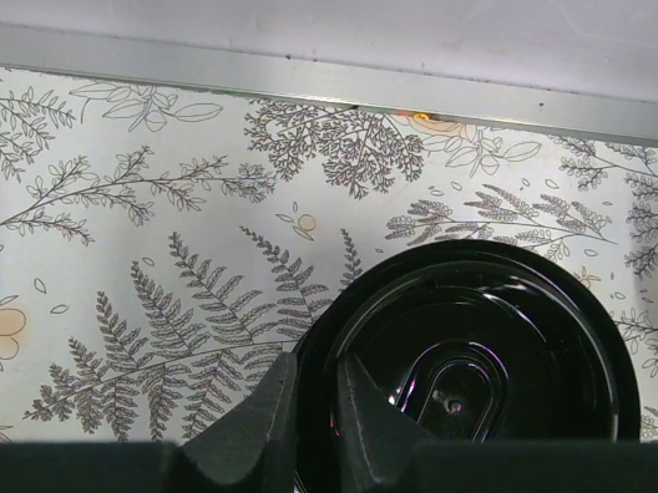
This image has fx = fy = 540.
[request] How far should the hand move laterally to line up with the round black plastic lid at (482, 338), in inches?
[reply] right 1.9
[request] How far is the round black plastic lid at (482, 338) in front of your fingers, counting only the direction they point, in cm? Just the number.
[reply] 0.9
